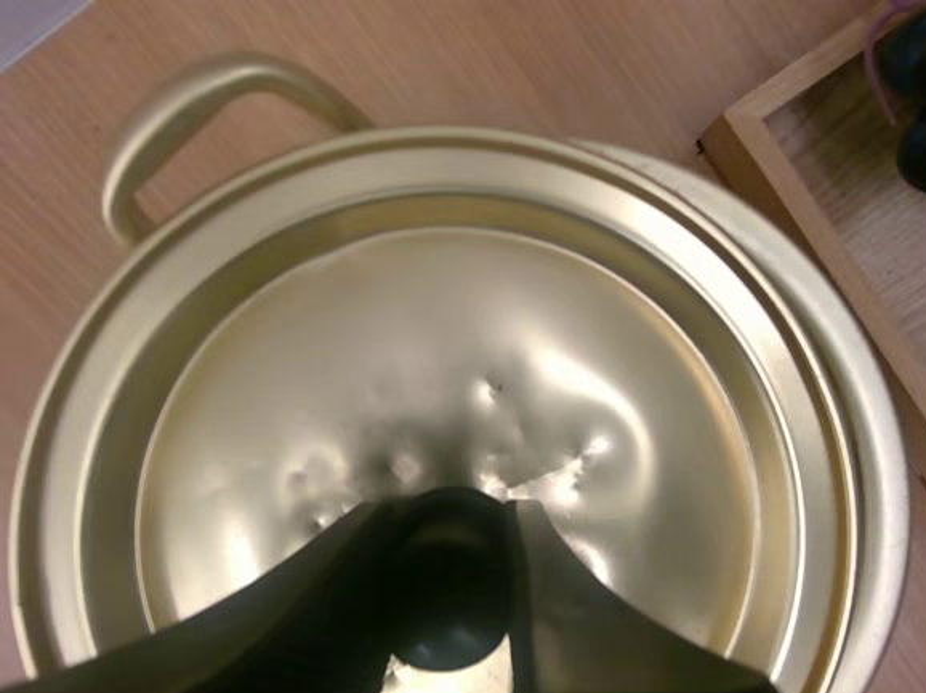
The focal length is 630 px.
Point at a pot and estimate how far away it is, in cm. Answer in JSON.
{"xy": [401, 311], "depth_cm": 14.0}
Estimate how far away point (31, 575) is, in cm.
13.3
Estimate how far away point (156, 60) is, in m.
0.20
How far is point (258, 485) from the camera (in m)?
0.14
